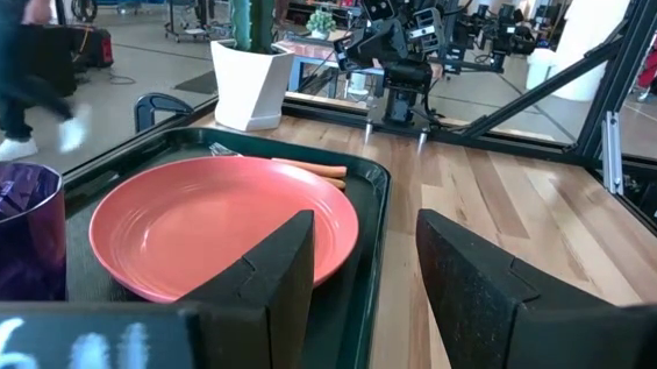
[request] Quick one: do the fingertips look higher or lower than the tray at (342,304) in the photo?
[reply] higher
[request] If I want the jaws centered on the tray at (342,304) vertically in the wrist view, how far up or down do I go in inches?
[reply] 6.8 down
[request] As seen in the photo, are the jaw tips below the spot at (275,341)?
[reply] no
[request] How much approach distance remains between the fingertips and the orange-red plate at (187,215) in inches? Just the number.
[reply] 10.5
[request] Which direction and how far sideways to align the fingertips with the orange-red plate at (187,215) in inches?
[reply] 6.8 to the left
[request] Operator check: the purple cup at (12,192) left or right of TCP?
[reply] left
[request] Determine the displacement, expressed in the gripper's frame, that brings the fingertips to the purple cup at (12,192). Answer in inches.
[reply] 9.1 to the left; 2.0 down; 5.3 forward
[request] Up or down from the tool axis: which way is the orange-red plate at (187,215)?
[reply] down
